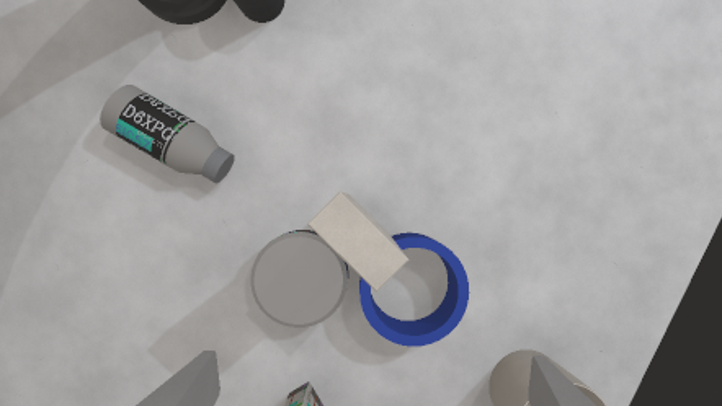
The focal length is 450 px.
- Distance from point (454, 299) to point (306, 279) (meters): 0.132 m
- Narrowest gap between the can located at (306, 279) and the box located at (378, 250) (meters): 0.017 m
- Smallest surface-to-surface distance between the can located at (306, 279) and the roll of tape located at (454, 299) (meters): 0.011 m
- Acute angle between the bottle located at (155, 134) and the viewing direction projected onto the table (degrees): 62°
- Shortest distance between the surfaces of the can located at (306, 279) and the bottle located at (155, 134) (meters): 0.070 m
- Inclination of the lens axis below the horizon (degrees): 89°
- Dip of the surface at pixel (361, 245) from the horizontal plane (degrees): 0°
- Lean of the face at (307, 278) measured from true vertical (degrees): 90°
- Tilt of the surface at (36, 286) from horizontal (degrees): 0°
